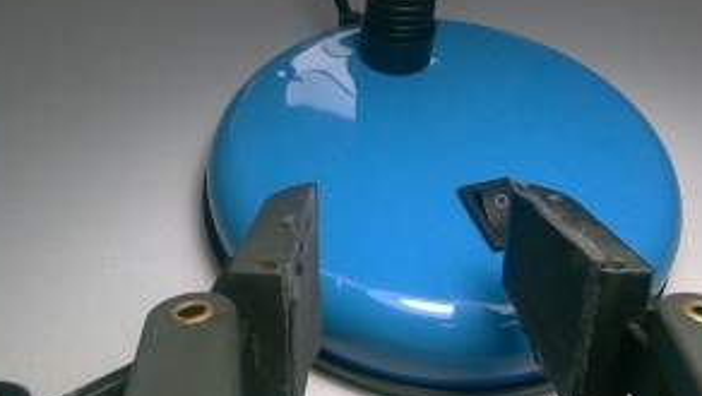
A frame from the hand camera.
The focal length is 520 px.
Compare the depth of the small black rocker switch seen at <494, 212> and the point at <306, 236>; which is closer to the camera? Reply in plain English.
=> Going with the point at <306, 236>.
Compare the depth of the point at <116, 106> and the point at <90, 195>; which is closer to the camera? Reply in plain English.
=> Going with the point at <90, 195>.
Compare the depth of the point at <465, 46> and the point at <265, 150>; which is closer to the camera? Reply in plain English.
=> Going with the point at <265, 150>.
Compare the depth of the point at <234, 135> and the point at <626, 30>; which is closer to the camera? Reply in plain English.
=> Going with the point at <234, 135>.
Taking depth into account, what's the distance between the point at <90, 195> and the small black rocker switch seen at <494, 212>? Reply in plain English.
=> I get 4.8 in.
The point at <306, 236> is how far from the point at <626, 30>? Reply in plain English.
=> The distance is about 8.8 in.
